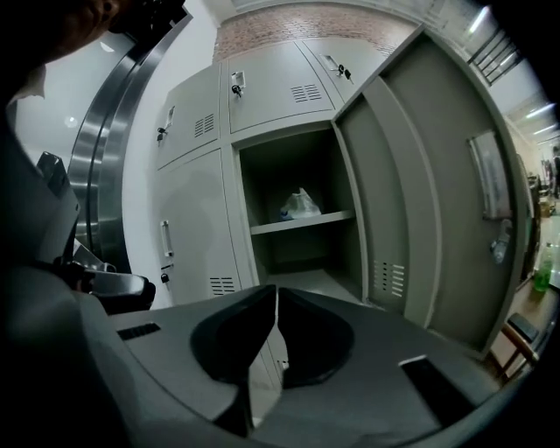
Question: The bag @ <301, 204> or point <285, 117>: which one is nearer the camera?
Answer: Closer: point <285, 117>

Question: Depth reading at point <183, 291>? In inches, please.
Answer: 12.8 inches, roughly.

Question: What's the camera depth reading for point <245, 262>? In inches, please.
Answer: That's 11.3 inches.

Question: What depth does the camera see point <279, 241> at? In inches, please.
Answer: That's 26.9 inches.

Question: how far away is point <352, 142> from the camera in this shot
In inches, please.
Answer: Its depth is about 9.0 inches.

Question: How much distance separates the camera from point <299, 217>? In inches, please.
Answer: I'd say 14.0 inches.

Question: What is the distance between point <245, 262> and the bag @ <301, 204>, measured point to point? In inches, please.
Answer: My estimate is 8.5 inches.

